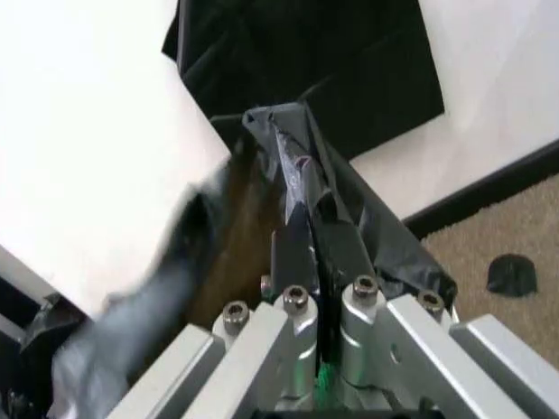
> Give me the range from the camera to the spot at (132,174).
That's 22.3 inches.
> Give me the range from the camera to the spot at (362,273).
That's 3.8 inches.
> Give me the range from the camera to the spot at (394,117).
That's 17.6 inches.
> Give me the range from the camera to the spot at (543,264).
That's 17.5 inches.
